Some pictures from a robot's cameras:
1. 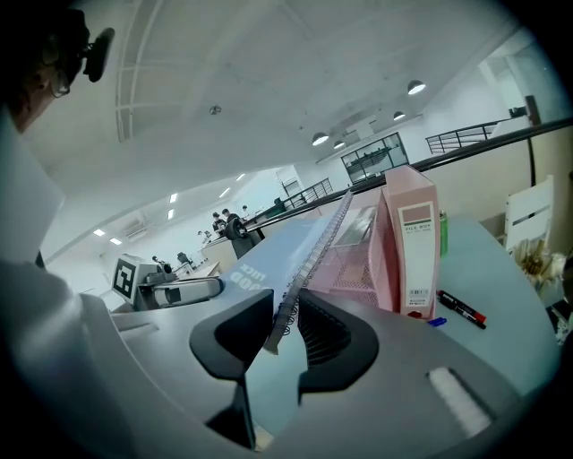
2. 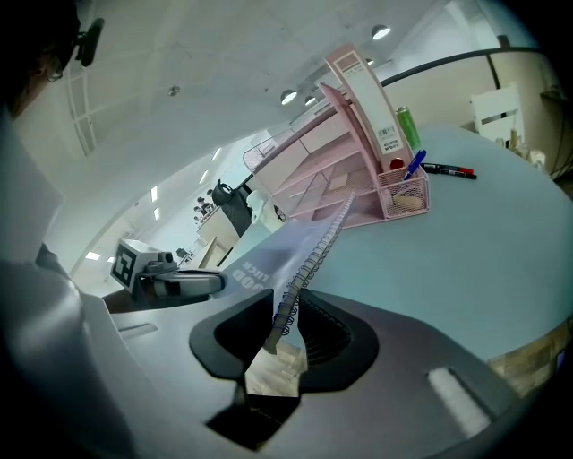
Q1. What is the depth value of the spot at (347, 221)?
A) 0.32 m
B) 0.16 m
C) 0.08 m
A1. A

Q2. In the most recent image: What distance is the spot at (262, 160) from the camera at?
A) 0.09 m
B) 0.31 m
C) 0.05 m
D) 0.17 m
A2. B

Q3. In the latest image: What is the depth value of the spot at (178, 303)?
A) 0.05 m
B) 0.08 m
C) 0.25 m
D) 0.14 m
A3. D

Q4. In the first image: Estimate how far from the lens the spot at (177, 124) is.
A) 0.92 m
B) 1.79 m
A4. B

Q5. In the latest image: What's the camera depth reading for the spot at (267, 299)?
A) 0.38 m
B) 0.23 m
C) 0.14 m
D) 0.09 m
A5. D

